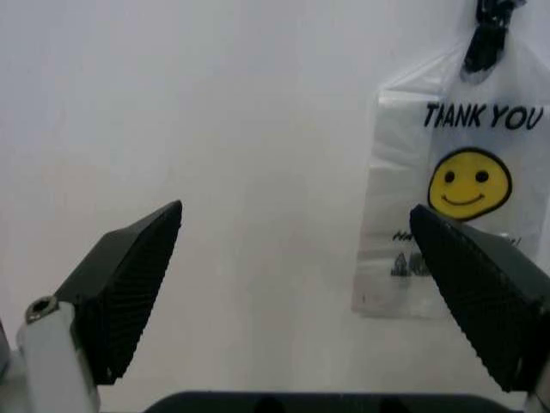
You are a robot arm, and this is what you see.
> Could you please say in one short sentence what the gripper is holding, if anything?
The gripper isn't holding anything, as its fingers are open with nothing between them.
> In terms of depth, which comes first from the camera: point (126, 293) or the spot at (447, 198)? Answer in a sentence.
Looking at point (126, 293) and the spot at (447, 198), the camera sits closer to point (126, 293).
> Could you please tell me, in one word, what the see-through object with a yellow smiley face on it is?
Bag
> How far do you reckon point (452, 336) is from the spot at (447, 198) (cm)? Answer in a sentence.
The 3D distance between point (452, 336) and the spot at (447, 198) comes to 21.2 cm.
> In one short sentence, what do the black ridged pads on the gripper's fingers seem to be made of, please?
They seem to be made of black rubber or a similar soft plastic.
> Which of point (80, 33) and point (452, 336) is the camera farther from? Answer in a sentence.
Of point (80, 33) and point (452, 336), the one with the larger depth is point (452, 336).
